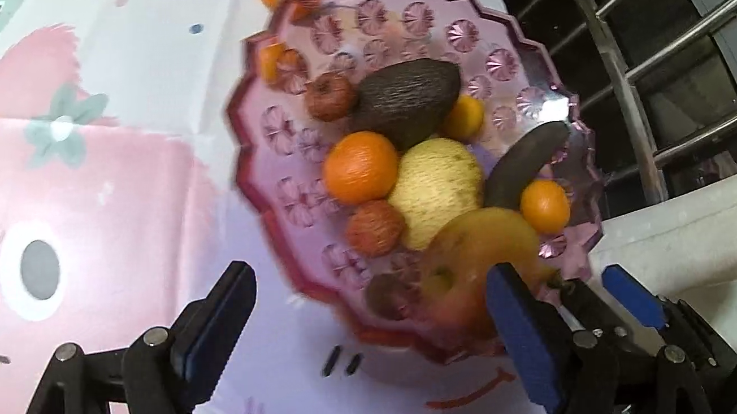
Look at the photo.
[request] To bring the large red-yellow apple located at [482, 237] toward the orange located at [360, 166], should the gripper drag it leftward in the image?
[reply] yes
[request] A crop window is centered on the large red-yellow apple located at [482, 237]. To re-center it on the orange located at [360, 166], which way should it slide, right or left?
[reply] left
